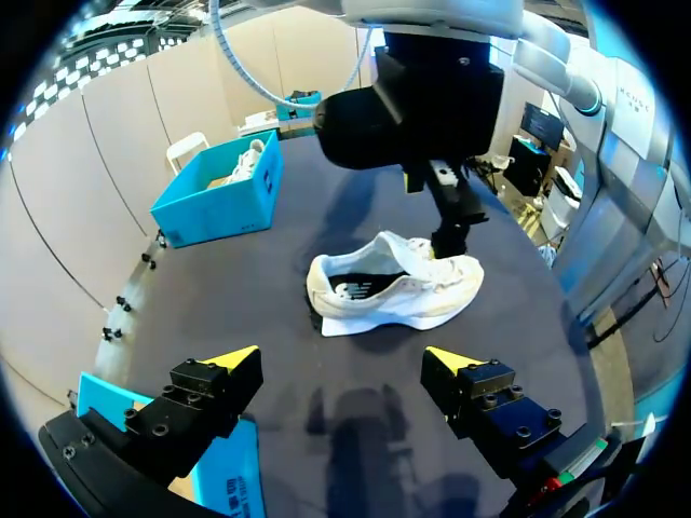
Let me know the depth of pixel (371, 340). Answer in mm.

The depth is 331 mm.

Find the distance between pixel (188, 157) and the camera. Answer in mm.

About 1873 mm.

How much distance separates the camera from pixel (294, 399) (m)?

Somewhere near 0.277 m.

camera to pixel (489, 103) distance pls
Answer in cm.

About 8.4 cm from the camera.

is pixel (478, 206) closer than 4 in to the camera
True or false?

False.

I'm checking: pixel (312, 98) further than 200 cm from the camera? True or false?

False.

